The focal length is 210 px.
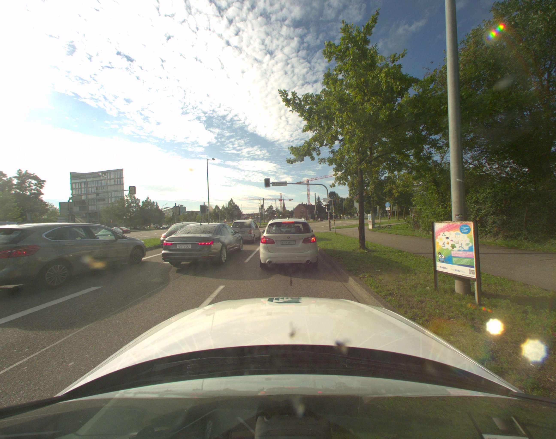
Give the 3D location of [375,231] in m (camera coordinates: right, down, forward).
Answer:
(8.02, 1.11, 17.75)

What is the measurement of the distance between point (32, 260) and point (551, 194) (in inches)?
548

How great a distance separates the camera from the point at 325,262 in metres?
7.37

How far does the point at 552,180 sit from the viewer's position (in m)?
7.08

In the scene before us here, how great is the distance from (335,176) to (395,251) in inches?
181

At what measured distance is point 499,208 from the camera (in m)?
8.03

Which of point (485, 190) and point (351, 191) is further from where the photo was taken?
point (351, 191)

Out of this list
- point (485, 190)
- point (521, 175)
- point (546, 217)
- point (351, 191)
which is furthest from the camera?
point (351, 191)

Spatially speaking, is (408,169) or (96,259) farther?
(408,169)

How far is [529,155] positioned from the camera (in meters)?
6.75

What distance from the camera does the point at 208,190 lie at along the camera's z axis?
2713cm

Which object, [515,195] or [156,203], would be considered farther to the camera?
[156,203]

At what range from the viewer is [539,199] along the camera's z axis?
6727 millimetres

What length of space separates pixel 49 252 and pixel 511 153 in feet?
44.3

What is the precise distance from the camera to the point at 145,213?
7047 centimetres

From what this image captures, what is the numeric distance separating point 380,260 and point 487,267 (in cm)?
235

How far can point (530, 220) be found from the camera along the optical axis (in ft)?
22.7

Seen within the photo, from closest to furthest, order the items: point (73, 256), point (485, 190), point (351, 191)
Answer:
point (73, 256) < point (485, 190) < point (351, 191)

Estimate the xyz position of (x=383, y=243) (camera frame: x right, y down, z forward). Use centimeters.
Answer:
(489, 121, 1004)

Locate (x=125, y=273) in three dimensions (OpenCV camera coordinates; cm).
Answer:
(-477, 166, 636)

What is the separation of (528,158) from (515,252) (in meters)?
3.28

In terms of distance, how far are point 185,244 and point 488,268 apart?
316 inches

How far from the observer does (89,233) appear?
6.01m
